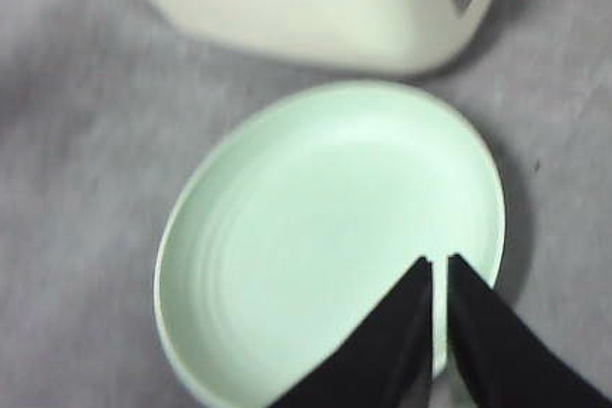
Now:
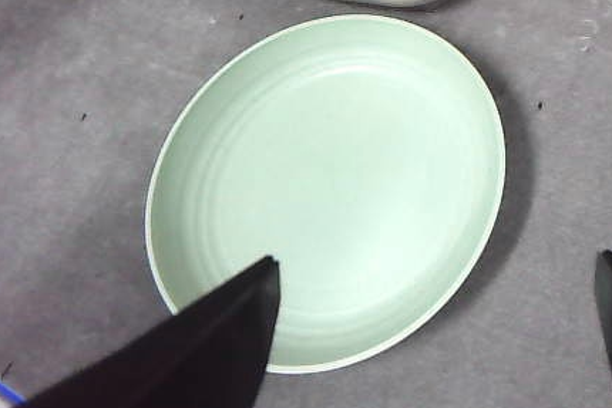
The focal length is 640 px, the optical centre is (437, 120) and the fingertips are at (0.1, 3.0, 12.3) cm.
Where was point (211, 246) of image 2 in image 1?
[217, 305]
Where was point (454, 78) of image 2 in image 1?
[454, 142]
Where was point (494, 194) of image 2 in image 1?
[495, 251]
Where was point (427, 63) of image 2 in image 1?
[428, 128]
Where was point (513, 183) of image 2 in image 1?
[513, 241]
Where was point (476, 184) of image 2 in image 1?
[477, 242]
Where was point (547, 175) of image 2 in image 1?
[546, 233]
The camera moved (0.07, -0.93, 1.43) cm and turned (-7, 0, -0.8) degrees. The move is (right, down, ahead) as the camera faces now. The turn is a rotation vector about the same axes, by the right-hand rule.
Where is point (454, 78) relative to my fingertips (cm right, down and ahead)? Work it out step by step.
Match in image 1: (454, 142)
Lens distortion: small
Corrected for the turn = (454, 142) rotated by (7, 0, 0.8) degrees = (454, 64)
Parallax in y = 64 - 78 = -14 px
Pixels from centre = 64 - 120 = -56 px
Depth = (focal length * move down - pixels from centre * move ahead) / parallax = (640 * (-0.93) - (-56) * 1.43) / (-14) = (-595.2 - (-80.08)) / (-14) = -515.12 / (-14) = 36.8 cm
Right of the camera = (x - centre x) * depth / focal length = (454 - 437) * 36.8 / 640 = 1.0 cm
Down from the camera = (y - centre y) * depth / focal length = (78 - 120) * 36.8 / 640 = -2.4 cm
Offset = (right, down, depth) - fingertips = (1.0, -2.4, 36.8) - (0.1, 3.0, 12.3) = (0.9, -5.4, 24.5) cm
Would the fingertips close on that exact spot? no
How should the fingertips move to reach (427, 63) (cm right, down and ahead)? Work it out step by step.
Match in image 1: (428, 128)
Lens distortion: small, but the point shifts too little to triangulate reliably
Depth by eye: about 37.0 cm
Right of the camera = (x - centre x) * depth / focal length = (427 - 437) * 37.0 / 640 = -0.6 cm
Down from the camera = (y - centre y) * depth / focal length = (63 - 120) * 37.0 / 640 = -3.3 cm
Offset = (right, down, depth) - fingertips = (-0.6, -3.3, 37.0) - (0.1, 3.0, 12.3) = (-0.7, -6.3, 24.7) cm
Would the fingertips close on that exact spot? no
